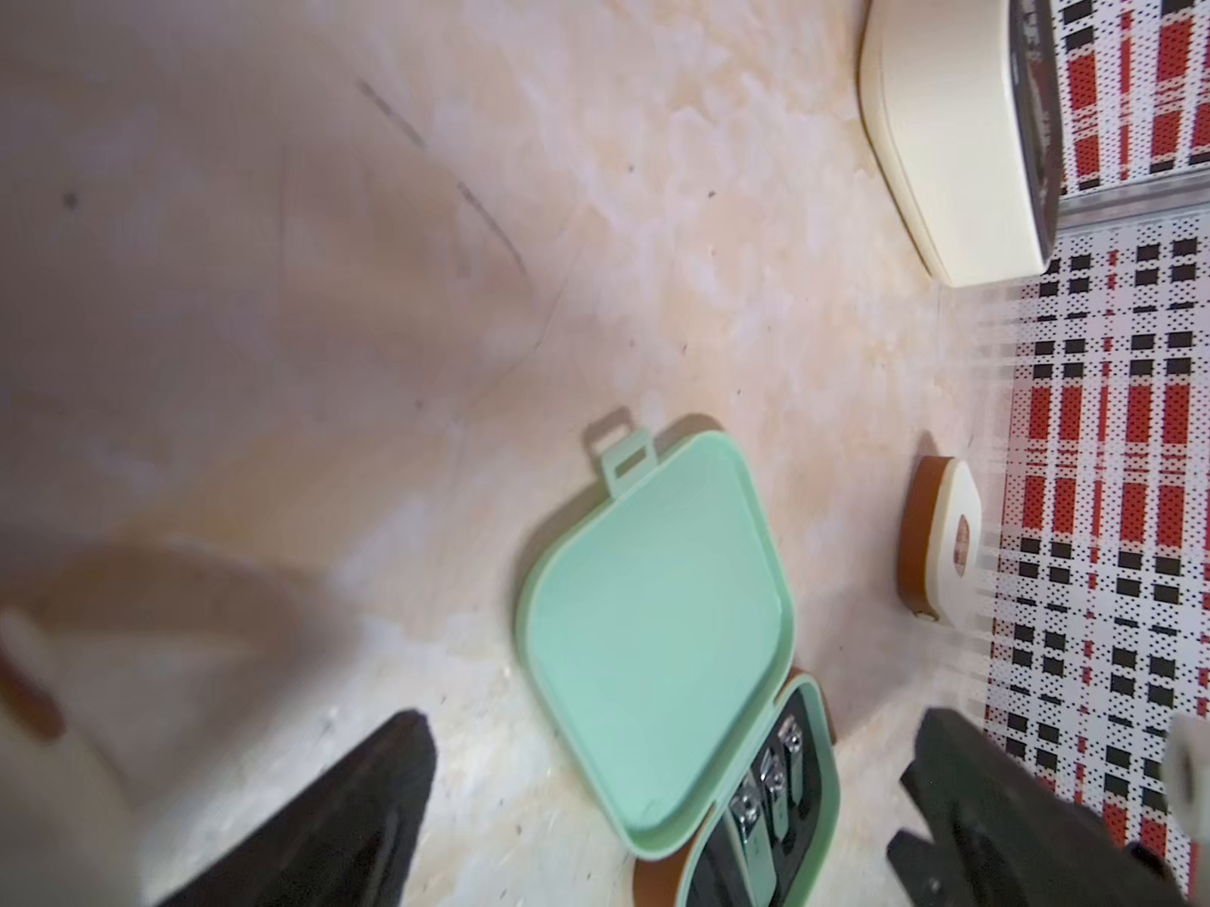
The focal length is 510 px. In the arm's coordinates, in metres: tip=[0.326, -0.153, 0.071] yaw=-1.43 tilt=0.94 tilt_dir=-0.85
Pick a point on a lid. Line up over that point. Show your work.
Lid: pixel (657, 618)
Going straight down, the gripper lands at: (507, 656)
Offset right in the image ~ 0.054 m
Offset up in the image ~ -0.003 m
Image right, in the arm's axes = (cos(yaw), sin(yaw)) = (cos(-1.43), sin(-1.43)) = (0.140, -0.990)
Image up, in the arm's axes = (-sin(yaw), cos(yaw)) = (0.990, 0.140)
Move = offset right * image right + offset up * image up = 0.054 * (0.140, -0.990) + (-0.003) * (0.990, 0.140) = (0.005, -0.054) m
New position = tip + move = (0.326, -0.153) + (0.005, -0.054) = (0.331, -0.207) m
Length of the move = sqrt(0.005**2 + (-0.054)**2) = 0.054 m
Lined up already (within 0.02 m)? 0.054 >= 0.02, so no
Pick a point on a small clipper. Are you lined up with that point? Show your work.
Small clipper: pixel (752, 842)
Going straight down, the gripper lands at: (507, 656)
Offset right in the image ~ 0.102 m
Offset up in the image ~ -0.096 m
Image right, in the arm's axes = (cos(yaw), sin(yaw)) = (cos(-1.43), sin(-1.43)) = (0.140, -0.990)
Image up, in the arm's axes = (-sin(yaw), cos(yaw)) = (0.990, 0.140)
Move = offset right * image right + offset up * image up = 0.102 * (0.140, -0.990) + (-0.096) * (0.990, 0.140) = (-0.081, -0.114) m
New position = tip + move = (0.326, -0.153) + (-0.081, -0.114) = (0.245, -0.267) m
Length of the move = sqrt((-0.081)**2 + (-0.114)**2) = 0.140 m
Lined up (within 0.02 m)? 0.140 >= 0.02, so no
